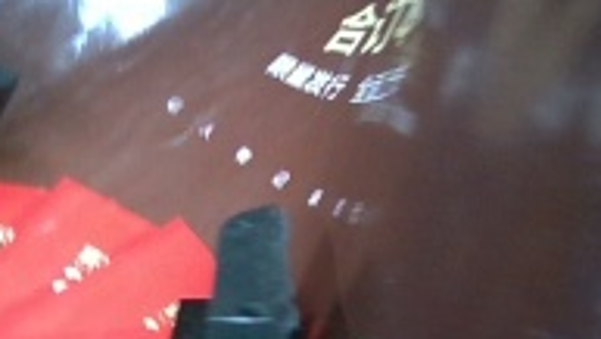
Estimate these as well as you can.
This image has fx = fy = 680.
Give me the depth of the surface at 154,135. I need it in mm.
Around 150 millimetres.
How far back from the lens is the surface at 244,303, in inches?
Around 2.9 inches.
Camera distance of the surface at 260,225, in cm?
Around 9.4 centimetres.
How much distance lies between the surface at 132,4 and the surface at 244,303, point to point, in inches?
Around 5.0 inches.
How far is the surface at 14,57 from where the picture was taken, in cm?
Around 17.8 centimetres.
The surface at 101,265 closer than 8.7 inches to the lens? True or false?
True.
